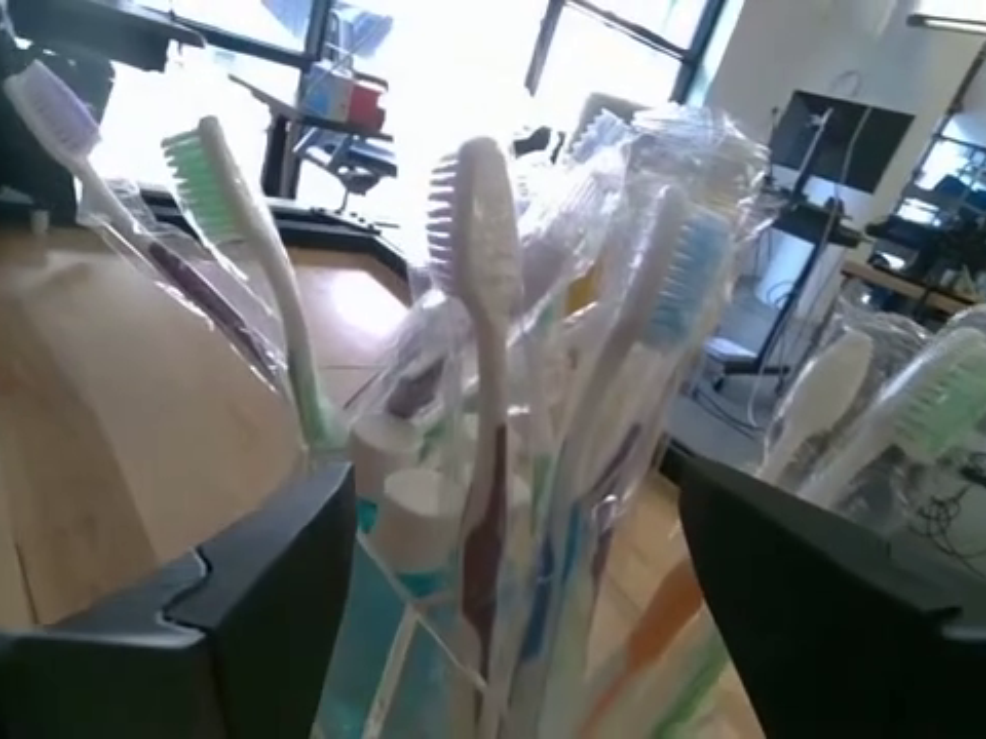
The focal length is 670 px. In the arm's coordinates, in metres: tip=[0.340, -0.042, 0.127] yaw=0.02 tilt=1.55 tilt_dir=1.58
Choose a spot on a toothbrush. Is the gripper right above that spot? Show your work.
Toothbrush: pixel (931, 407)
Going straight down, the gripper lands: below the image
Gap right in the image: about 0.092 m
Gap up in the image: about 0.039 m
Image right, in the arm's axes = (cos(yaw), sin(yaw)) = (cos(0.02), sin(0.02)) = (1.000, 0.020)
Image up, in the arm's axes = (-sin(yaw), cos(yaw)) = (-0.020, 1.000)
Move = gap right * image right + gap up * image up = 0.092 * (1.000, 0.020) + 0.039 * (-0.020, 1.000) = (0.091, 0.041) m
Goal = tip + move = (0.340, -0.042) + (0.091, 0.041) = (0.431, -0.001) m
Length of the move = sqrt(0.091^2 + 0.041^2) = 0.100 m
Lined up (within 0.02 m)? 0.100 >= 0.02, so no
